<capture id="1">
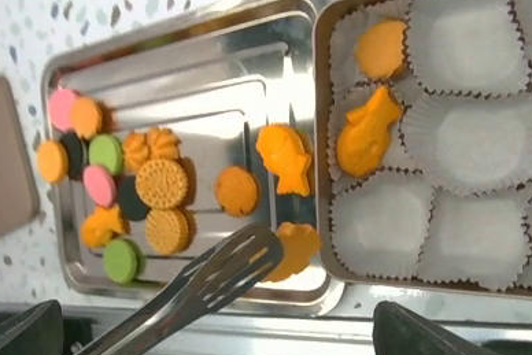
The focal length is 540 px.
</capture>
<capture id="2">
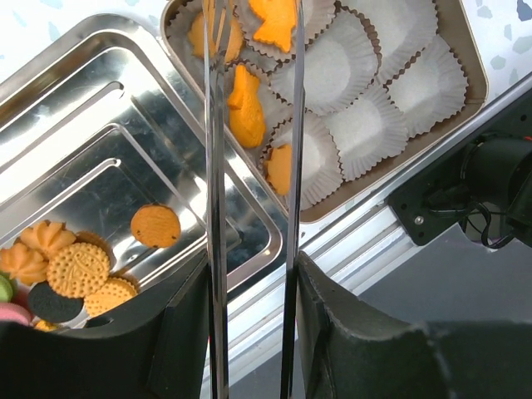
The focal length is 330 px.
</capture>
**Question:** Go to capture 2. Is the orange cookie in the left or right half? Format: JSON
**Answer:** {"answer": "left"}

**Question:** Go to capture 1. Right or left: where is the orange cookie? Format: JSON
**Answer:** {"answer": "left"}

